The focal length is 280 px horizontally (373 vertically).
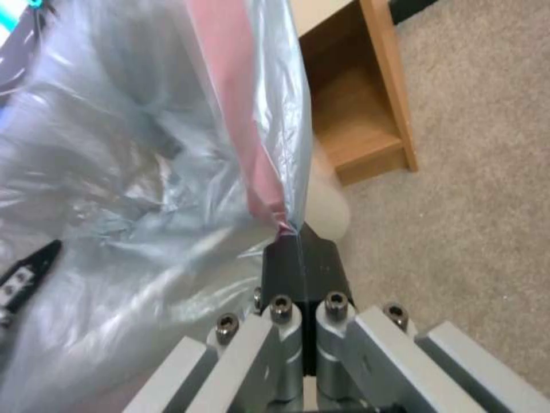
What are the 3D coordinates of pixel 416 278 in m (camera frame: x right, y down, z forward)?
(0.225, 0.085, 0.441)

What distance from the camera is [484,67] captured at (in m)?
0.510

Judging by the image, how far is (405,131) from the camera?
1.479ft

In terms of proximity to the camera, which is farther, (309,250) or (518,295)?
(518,295)

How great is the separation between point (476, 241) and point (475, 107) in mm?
197

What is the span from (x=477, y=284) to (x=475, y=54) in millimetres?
347

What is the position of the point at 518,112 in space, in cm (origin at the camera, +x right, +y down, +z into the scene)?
(39.5, -11.6, 44.8)

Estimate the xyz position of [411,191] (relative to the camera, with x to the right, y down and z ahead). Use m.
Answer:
(0.244, -0.021, 0.499)

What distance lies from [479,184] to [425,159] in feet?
0.301

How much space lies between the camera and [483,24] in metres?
0.543

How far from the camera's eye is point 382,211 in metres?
0.517

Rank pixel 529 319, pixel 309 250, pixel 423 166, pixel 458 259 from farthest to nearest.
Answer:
pixel 423 166 → pixel 458 259 → pixel 529 319 → pixel 309 250

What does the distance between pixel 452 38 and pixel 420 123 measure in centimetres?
16.4

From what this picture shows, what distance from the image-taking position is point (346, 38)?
676mm

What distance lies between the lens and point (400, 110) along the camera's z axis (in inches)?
16.80

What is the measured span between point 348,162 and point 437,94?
0.206 m

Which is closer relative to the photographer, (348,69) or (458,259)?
(458,259)

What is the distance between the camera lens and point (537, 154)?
1.348 feet

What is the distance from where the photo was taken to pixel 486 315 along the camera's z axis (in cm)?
36.8

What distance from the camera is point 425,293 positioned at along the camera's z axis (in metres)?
0.424

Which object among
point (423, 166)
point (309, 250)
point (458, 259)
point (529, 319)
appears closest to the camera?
point (309, 250)

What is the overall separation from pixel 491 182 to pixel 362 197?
20.6 cm

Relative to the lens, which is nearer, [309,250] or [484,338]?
[309,250]
